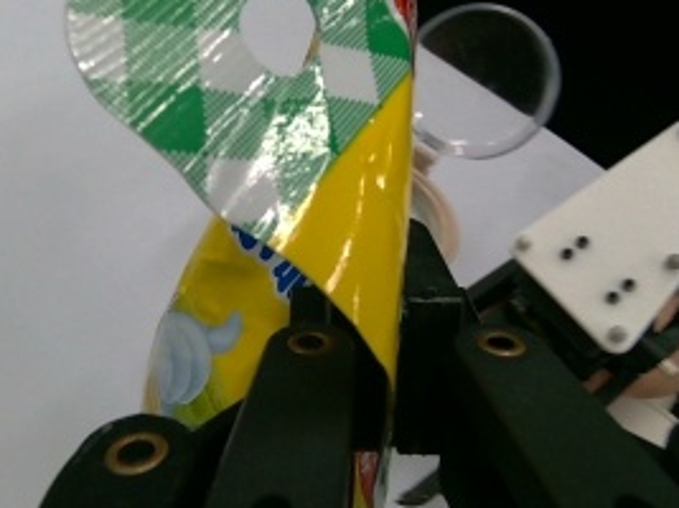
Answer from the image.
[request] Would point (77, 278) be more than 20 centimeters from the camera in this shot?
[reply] Yes
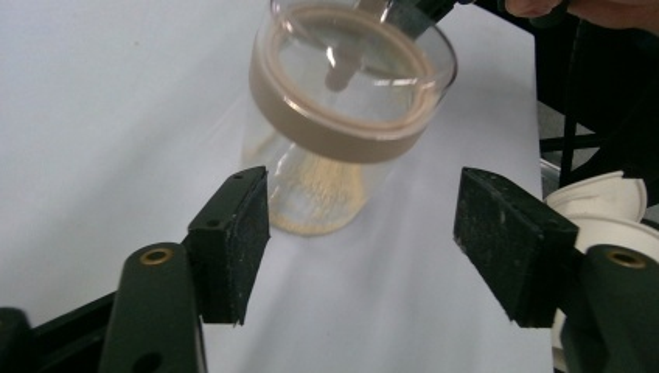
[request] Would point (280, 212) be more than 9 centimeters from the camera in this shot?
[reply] Yes
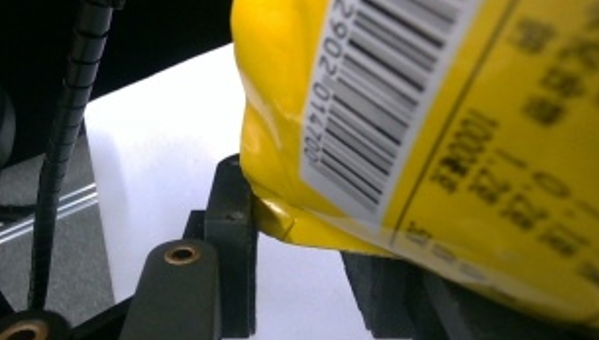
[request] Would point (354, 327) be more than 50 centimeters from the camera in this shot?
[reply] No
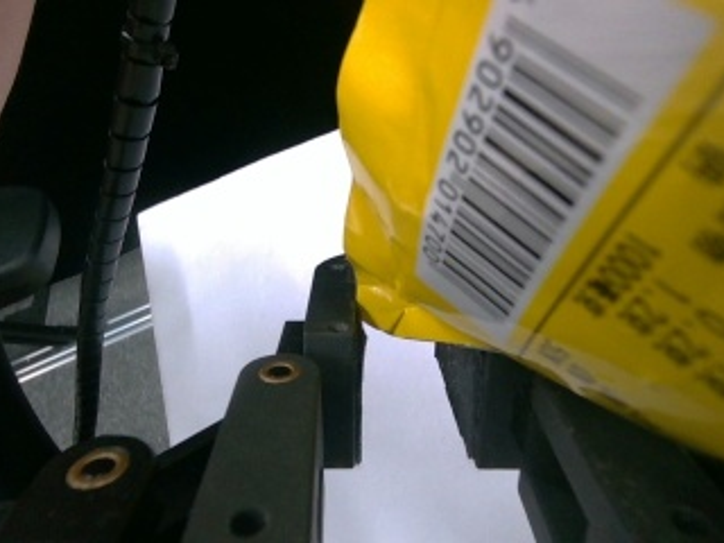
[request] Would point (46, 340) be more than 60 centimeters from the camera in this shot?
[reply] Yes
